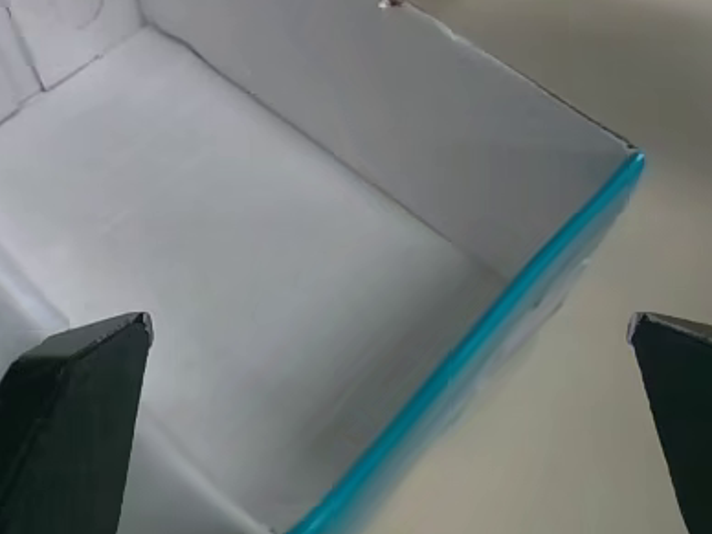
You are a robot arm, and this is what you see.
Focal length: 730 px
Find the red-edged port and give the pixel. I'd need a view that shows the red-edged port, and this one doesn't.
